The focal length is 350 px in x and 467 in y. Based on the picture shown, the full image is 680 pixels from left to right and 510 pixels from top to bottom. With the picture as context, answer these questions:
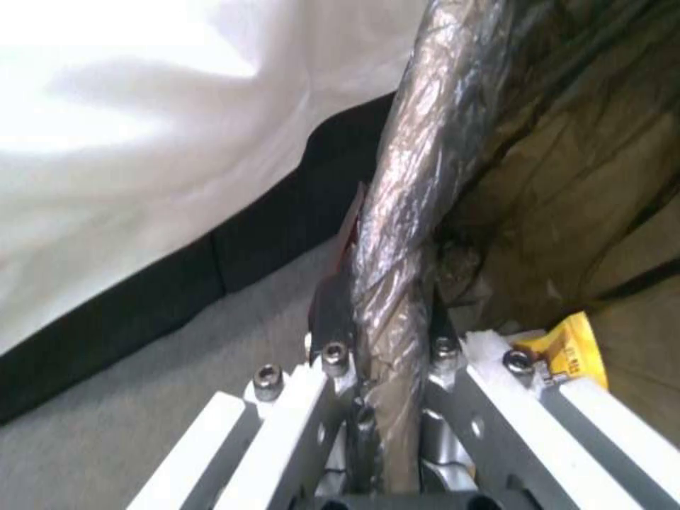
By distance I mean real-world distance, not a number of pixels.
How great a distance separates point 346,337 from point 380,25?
0.382 ft

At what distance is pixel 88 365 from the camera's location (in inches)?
8.62

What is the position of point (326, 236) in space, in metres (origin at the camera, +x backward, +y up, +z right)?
(-0.287, 0.012, -0.010)

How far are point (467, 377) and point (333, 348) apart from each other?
36mm

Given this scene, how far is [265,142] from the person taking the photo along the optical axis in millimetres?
144

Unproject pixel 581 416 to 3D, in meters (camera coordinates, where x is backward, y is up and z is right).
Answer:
(-0.076, -0.027, 0.054)

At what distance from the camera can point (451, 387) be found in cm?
10.0

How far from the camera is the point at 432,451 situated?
0.10 m

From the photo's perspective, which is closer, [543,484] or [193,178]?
[543,484]

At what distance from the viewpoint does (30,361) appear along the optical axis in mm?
203

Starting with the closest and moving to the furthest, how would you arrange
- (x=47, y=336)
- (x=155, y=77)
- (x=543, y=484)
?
(x=543, y=484) → (x=155, y=77) → (x=47, y=336)

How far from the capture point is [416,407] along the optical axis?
100 millimetres

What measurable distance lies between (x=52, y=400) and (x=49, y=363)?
0.03 meters

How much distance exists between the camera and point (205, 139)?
0.13m

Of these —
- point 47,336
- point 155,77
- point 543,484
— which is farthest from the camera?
point 47,336

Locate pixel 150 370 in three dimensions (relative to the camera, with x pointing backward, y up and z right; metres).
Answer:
(-0.241, -0.060, -0.132)

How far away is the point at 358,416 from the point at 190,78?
0.325 feet

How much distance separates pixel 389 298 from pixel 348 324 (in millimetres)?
15

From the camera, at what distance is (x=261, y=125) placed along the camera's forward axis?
139 millimetres

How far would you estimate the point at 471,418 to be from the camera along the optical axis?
9.0 cm

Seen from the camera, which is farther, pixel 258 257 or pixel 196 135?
pixel 258 257

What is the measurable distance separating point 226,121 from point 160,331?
15.6cm
